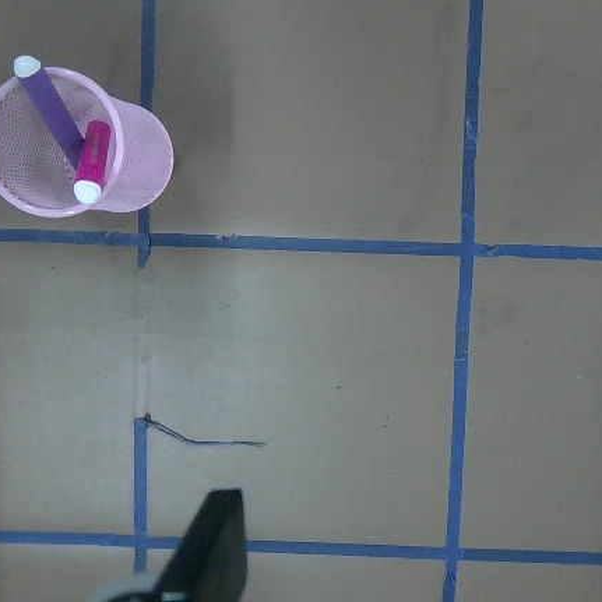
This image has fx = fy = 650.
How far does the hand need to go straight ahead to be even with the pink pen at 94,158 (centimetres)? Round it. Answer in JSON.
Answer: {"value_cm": 25}
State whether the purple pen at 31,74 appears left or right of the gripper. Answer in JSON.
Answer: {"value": "left"}
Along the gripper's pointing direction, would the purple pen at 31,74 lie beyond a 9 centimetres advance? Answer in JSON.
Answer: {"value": true}
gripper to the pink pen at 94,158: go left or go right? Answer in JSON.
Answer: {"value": "left"}
